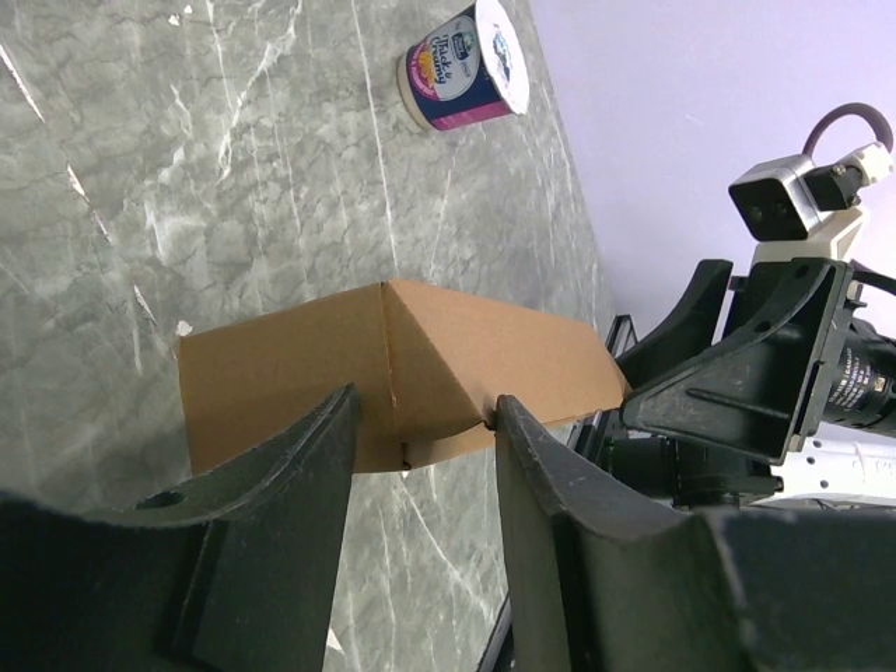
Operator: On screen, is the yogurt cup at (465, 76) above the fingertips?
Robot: yes
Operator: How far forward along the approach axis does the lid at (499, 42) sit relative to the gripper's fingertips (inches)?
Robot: 10.6
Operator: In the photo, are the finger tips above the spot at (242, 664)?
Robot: yes
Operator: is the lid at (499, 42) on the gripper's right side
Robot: yes
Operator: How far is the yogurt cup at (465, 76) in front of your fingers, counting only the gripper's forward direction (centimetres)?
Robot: 24.2
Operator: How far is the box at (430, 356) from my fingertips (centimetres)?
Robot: 1.4
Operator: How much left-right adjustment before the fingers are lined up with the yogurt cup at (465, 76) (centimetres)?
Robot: right 1.4
